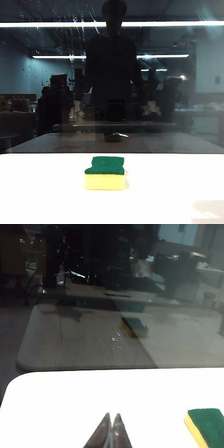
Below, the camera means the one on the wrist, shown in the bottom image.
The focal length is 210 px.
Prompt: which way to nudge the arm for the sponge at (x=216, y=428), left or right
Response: To center on the sponge at (x=216, y=428), the arm must translate right.

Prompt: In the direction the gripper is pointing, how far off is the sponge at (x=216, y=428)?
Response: Ignoring sideways offset, the sponge at (x=216, y=428) is ahead of the fingertips along the approach axis by 7.1 in.

